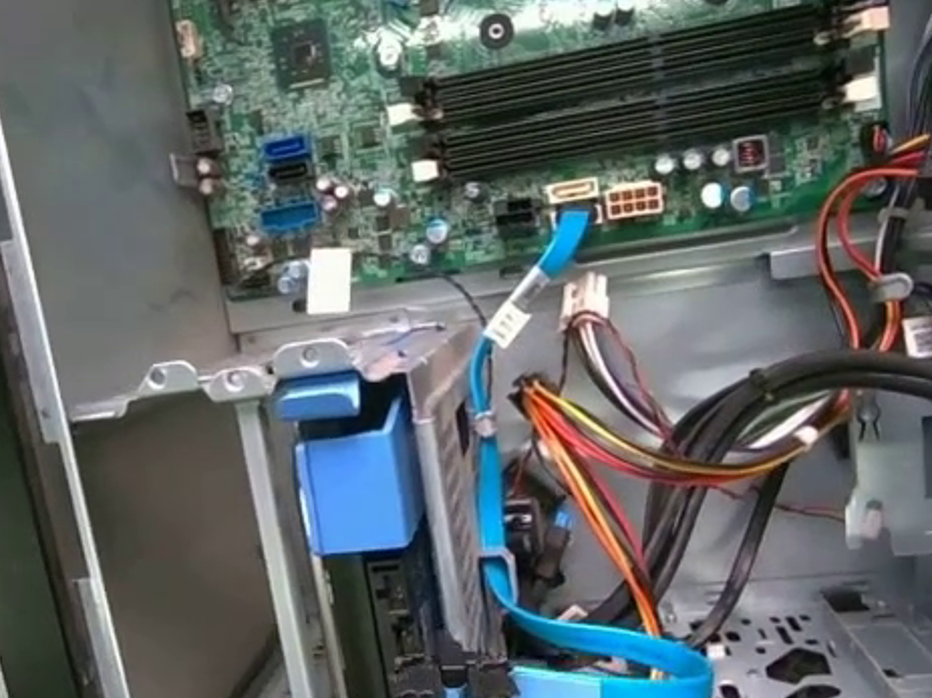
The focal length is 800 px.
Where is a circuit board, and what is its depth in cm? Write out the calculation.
Position in the image: (401, 75)
Edge pixels: (192, 105), (882, 105)
Span in pixels = 882 - 192 = 690 px
True span: about 24.4 cm
Depth = focal length * true span / span in pixels = 800 * 24.4 / 690 = 28.3 cm
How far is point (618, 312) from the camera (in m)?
0.300
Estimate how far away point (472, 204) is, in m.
0.293
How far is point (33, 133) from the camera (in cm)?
21.6
